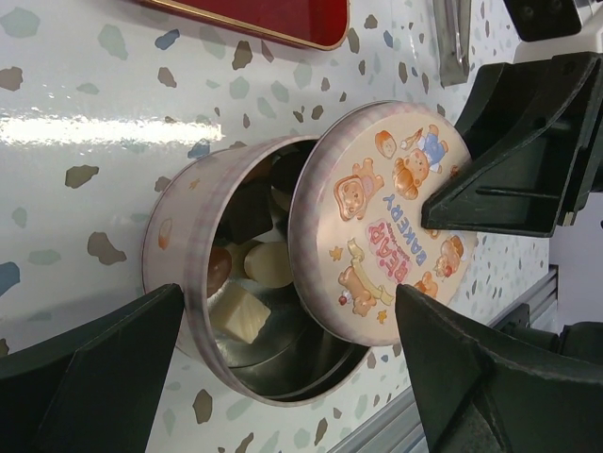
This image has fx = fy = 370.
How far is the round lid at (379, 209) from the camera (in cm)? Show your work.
Real size: about 12.5 cm
Endpoints: (371, 105), (391, 343)
Apparent size = sqrt((391 - 371)^2 + (343 - 105)^2) = 239 px
Depth = focal length * real size / apparent size = 370 * 12.5 / 239 = 19.4 cm
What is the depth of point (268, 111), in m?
0.24
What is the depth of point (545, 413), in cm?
5.6
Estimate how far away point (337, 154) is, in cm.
16.7
